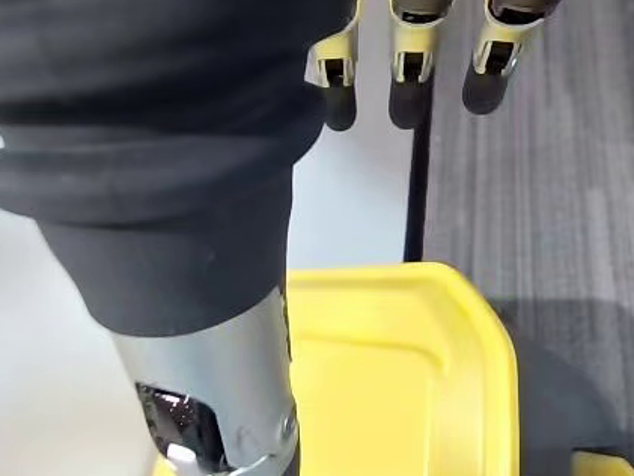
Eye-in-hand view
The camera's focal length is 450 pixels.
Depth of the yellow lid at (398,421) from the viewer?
28.6cm or so.

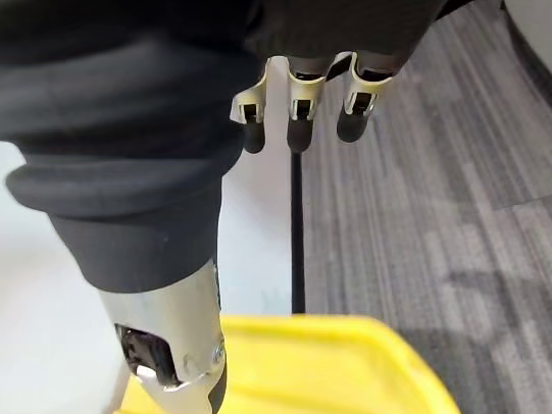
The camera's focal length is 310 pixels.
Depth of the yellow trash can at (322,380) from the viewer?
22.6cm or so.

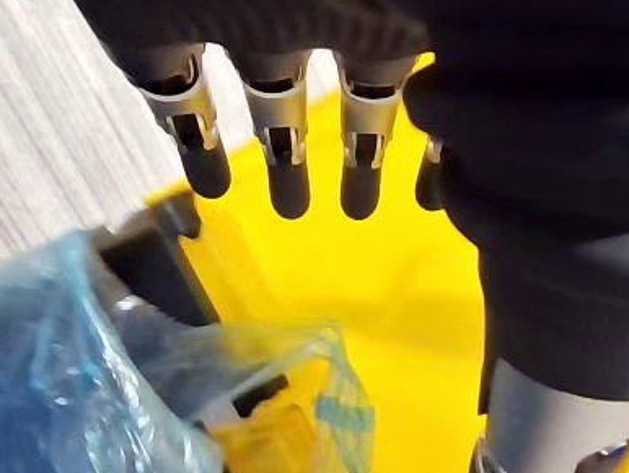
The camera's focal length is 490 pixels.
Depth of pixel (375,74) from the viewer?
12.6cm or so.

